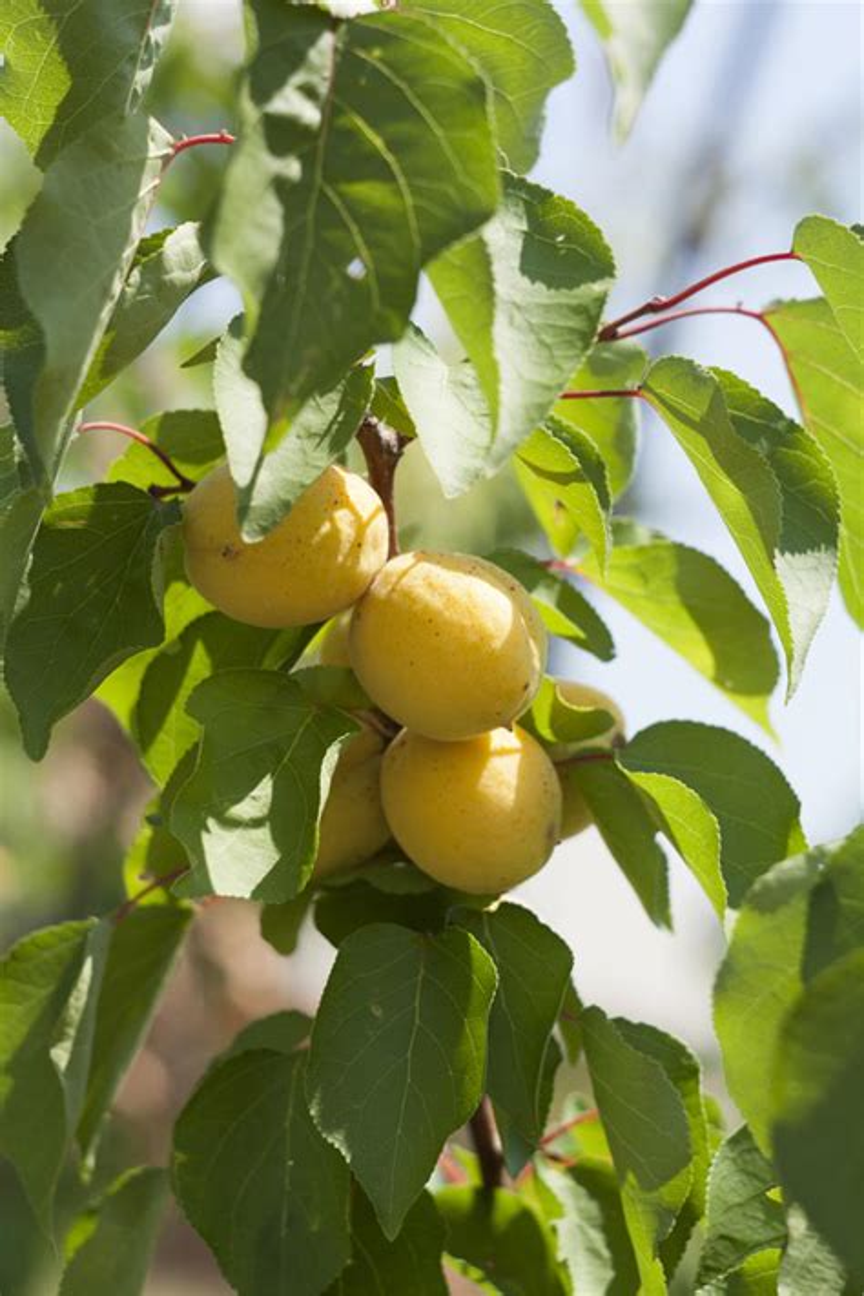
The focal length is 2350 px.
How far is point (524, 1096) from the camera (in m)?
0.534
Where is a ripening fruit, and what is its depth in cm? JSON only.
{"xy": [288, 553], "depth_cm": 52.6}
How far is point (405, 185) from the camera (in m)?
0.432
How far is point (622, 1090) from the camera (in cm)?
53.6
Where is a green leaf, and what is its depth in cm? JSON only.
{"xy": [742, 489], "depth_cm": 52.0}
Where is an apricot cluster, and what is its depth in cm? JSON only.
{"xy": [411, 675], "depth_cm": 53.4}
